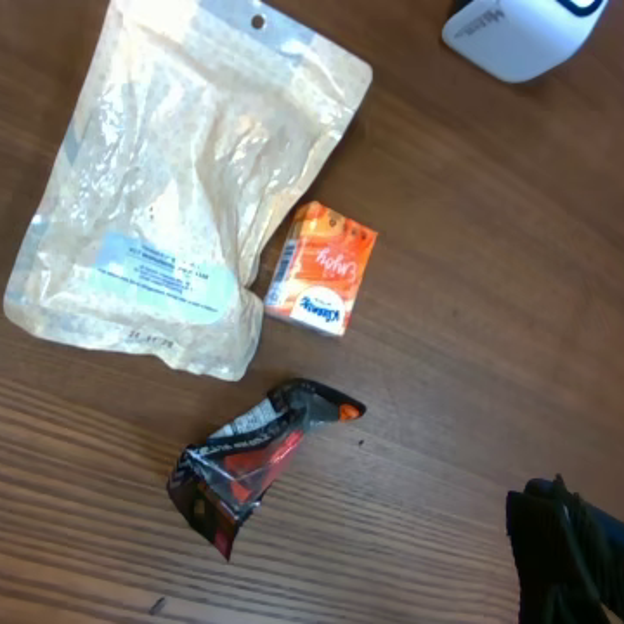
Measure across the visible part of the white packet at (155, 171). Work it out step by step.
Actual span: about 13.3 cm
Opposite edges: (64, 138), (281, 218)
Span in pixels = sqrt((281 - 64)^2 + (218 - 138)^2) = 231 px
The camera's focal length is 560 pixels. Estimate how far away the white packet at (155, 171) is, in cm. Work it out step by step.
Distance = focal length * actual span / span in pixels = 560 * 13.3 / 231 = 32.2 cm
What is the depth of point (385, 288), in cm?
40.7
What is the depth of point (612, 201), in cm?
49.5
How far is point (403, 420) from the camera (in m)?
0.419
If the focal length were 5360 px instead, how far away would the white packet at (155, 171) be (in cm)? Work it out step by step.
Distance = focal length * actual span / span in pixels = 5360 * 13.3 / 231 = 308.6 cm
